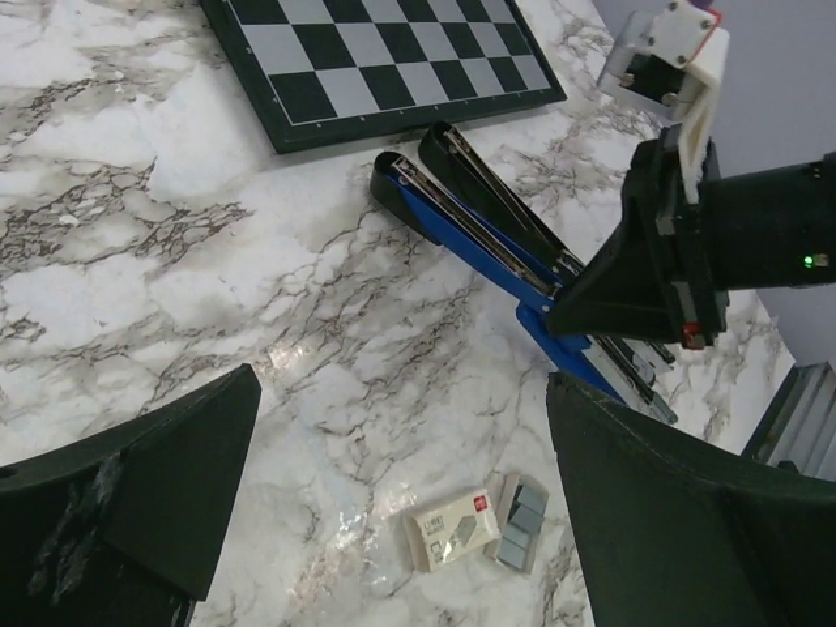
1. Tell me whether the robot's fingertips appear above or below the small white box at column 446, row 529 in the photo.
above
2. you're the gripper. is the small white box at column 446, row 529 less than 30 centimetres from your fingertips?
yep
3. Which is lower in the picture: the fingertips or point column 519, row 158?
the fingertips
